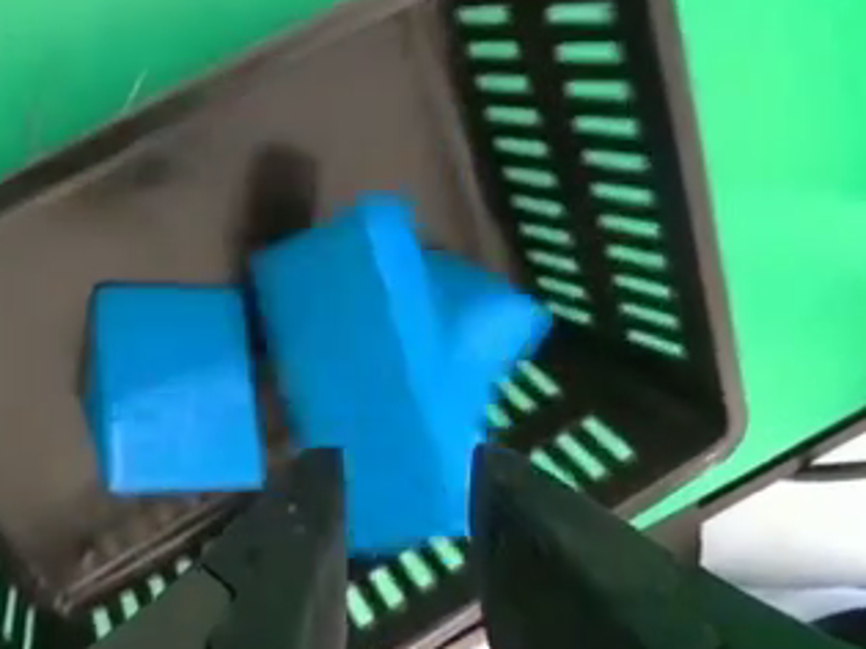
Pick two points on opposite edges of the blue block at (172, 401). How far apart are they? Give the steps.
Real size ≈ 3.8 cm
Endpoints: (167, 287), (177, 490)
Size in the image = √((177 − 167)² + (490 − 287)²) = 203 px
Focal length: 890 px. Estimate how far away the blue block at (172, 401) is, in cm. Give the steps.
Depth = focal length × real size / size in the image = 890 × 3.8 / 203 = 16.7 cm
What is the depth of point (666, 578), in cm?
6.9
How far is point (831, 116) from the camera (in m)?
0.224
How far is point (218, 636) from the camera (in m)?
0.061
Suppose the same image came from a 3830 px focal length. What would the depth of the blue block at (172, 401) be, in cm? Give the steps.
Depth = focal length × real size / size in the image = 3830 × 3.8 / 203 = 71.7 cm
